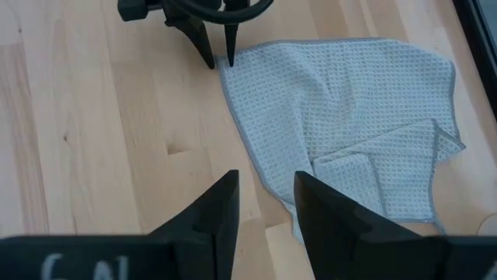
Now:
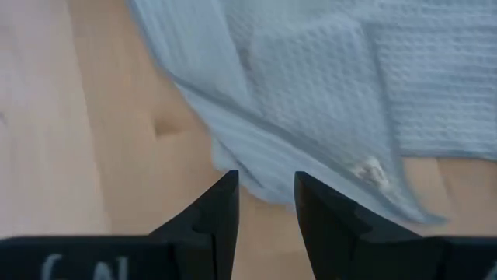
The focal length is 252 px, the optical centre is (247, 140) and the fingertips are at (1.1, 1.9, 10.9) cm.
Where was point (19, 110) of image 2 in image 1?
[76, 133]
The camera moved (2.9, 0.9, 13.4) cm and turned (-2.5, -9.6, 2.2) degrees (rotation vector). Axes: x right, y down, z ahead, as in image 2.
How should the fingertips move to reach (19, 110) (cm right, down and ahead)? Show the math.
In image 1: (76, 133)
Lens distortion: small
With the camera's turn undone = (76, 133) rotated by (2.5, 9.6, -2.2) degrees = (131, 128)
Parallax in x = 131 − 19 = 112 px
Pixels from centre = 131 − 247 = -116 px
Depth = (focal length × move right − pixels from centre × move ahead) ÷ parallax = (252 × 2.9 − (-116) × 13.4) ÷ 112 = (730.8 − (-1554.4)) ÷ 112 = 2285.2 ÷ 112 = 20.4 cm
Right of the camera ≈ -18.7 cm
Down from the camera ≈ -2.4 cm
Offset = (right, down, depth) − fingertips = (-18.7, -2.4, 20.4) − (1.1, 1.9, 10.9) = (-19.8, -4.3, 9.5) cm
Between the fingers? no
